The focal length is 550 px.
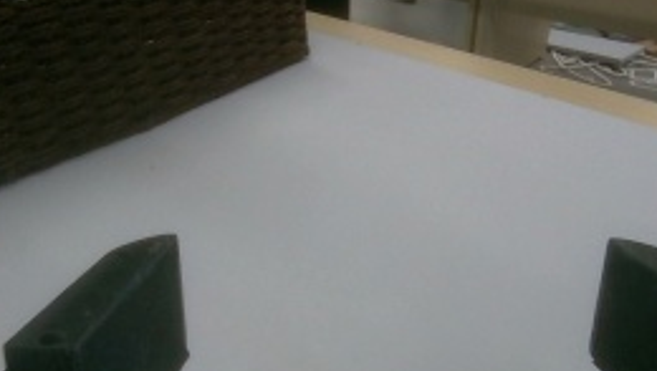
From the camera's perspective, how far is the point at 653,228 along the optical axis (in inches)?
11.99

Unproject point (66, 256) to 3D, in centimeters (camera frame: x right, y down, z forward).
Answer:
(-14.4, 3.9, 30.2)

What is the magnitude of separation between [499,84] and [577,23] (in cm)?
128.7

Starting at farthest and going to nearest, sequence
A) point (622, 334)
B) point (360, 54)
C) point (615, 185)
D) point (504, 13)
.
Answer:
point (504, 13)
point (360, 54)
point (615, 185)
point (622, 334)

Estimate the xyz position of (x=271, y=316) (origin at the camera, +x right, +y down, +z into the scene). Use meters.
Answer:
(-0.027, 0.063, 0.260)

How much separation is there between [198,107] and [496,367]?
12.54 inches

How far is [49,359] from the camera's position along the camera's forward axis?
6.4 cm

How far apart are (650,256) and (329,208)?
0.816 ft

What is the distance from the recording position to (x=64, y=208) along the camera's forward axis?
341 millimetres

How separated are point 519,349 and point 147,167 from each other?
0.865 ft

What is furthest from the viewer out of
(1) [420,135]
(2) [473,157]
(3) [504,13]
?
(3) [504,13]

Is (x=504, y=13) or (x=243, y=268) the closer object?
(x=243, y=268)

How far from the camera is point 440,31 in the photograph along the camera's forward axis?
2.057 m

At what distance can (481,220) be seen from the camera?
0.316 m

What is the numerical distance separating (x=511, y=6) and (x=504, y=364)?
1649 mm

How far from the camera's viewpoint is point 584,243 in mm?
296

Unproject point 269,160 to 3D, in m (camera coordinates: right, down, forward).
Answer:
(-0.040, -0.017, 0.380)

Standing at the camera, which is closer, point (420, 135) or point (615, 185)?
point (615, 185)

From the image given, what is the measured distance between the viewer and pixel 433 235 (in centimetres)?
30.6

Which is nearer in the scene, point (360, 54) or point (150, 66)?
point (150, 66)

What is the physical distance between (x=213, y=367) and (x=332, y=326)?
0.057 metres

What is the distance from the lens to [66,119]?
1.241 feet

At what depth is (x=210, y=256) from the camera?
0.298m
